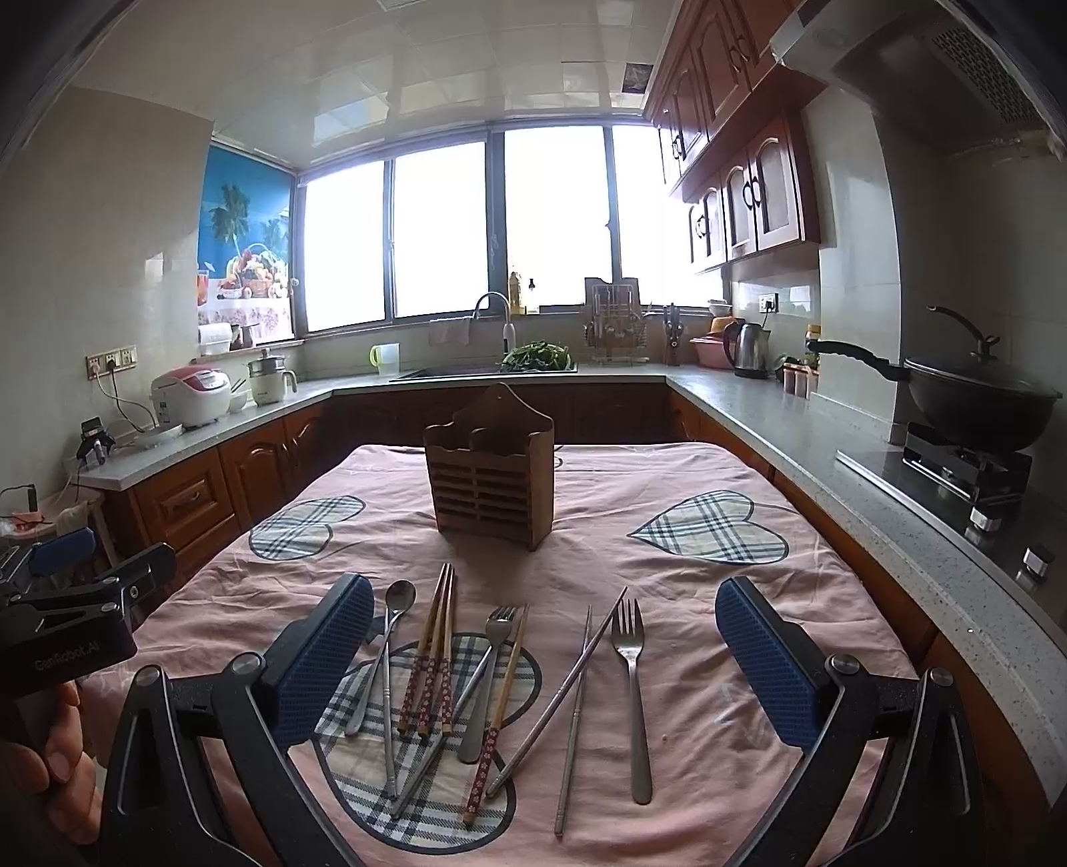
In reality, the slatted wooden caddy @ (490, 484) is 15.9 cm wide.
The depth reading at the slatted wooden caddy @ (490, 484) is 47.6 cm.
